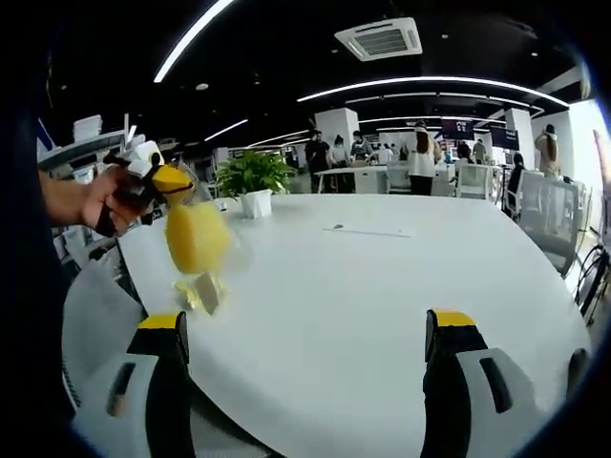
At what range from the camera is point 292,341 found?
0.25 meters

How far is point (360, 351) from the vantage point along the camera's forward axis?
0.715ft

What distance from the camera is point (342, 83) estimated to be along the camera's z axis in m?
3.48

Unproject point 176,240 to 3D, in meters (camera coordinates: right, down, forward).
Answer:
(-0.133, 0.016, 0.173)

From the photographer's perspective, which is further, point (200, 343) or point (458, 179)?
point (458, 179)

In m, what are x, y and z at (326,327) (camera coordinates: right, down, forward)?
(0.030, 0.154, 0.272)

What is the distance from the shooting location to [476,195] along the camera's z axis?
1800 millimetres

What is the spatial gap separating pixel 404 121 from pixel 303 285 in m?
7.11

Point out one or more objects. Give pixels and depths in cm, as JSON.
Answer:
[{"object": "broad white desk", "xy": [382, 296], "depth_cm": 31.7}, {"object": "yellow silicone block", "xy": [196, 236], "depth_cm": 17.2}, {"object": "potted plant", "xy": [254, 181], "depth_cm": 86.7}]

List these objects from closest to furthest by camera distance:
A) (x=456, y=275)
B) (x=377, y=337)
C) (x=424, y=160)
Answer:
(x=377, y=337) < (x=456, y=275) < (x=424, y=160)

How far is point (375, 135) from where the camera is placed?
610.4 cm

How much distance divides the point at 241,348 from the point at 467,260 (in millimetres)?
488

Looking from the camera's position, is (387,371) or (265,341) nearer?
(387,371)

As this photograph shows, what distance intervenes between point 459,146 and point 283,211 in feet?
8.61

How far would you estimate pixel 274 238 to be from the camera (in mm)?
663

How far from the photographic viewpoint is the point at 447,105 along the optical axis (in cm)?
422.8

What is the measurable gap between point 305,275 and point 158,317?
0.35m

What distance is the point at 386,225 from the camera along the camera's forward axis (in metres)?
0.64
